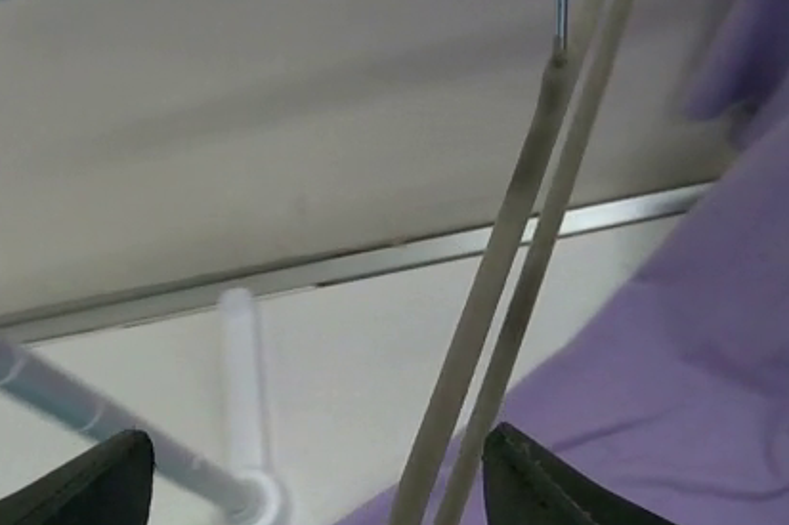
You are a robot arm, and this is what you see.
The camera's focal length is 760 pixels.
From the fingertips, the distance to the shiny curved hook seen at (560, 6) comes to 0.405 m.
